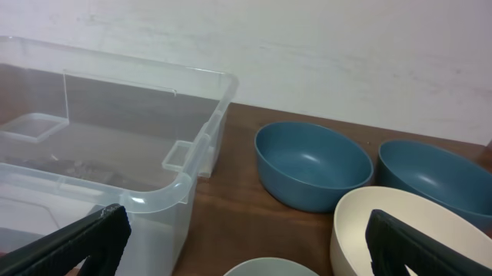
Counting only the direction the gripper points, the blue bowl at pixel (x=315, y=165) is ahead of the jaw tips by 0.288m.
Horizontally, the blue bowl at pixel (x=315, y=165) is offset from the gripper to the right.
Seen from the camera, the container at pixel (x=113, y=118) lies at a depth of 0.431m.
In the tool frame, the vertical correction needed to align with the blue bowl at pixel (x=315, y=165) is 0.144m down.
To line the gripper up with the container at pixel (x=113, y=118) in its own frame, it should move 0.229m left and 0.078m down.
